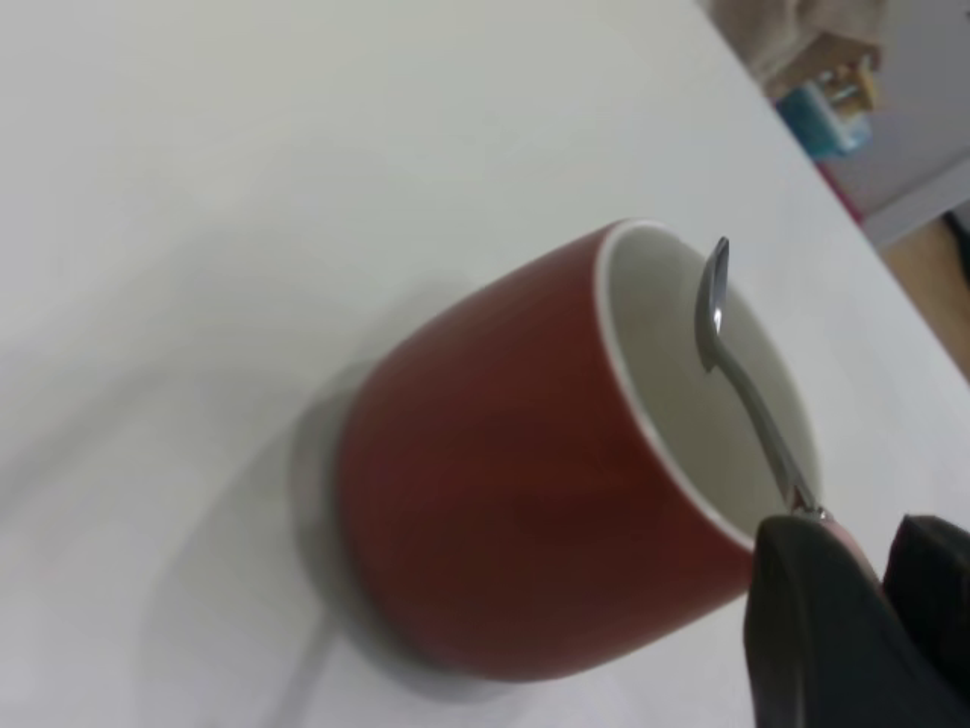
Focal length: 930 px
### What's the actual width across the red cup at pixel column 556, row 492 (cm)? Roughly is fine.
10 centimetres

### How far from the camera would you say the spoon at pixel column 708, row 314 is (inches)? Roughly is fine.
9 inches

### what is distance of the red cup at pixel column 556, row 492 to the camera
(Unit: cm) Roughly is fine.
18 centimetres

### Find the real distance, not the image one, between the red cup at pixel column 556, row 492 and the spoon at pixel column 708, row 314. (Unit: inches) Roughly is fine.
3 inches

